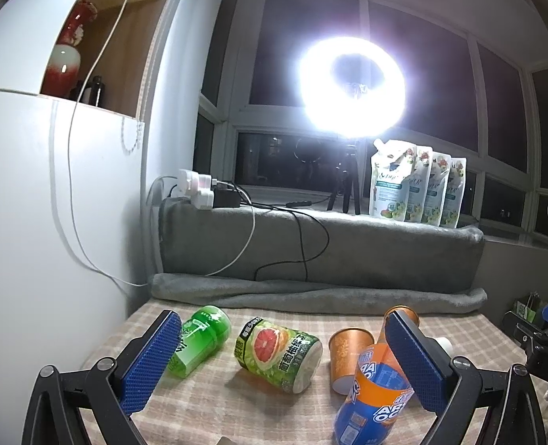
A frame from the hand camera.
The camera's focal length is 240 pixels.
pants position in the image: Not in the image.
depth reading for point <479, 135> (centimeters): 110.2
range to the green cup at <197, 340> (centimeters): 28.8
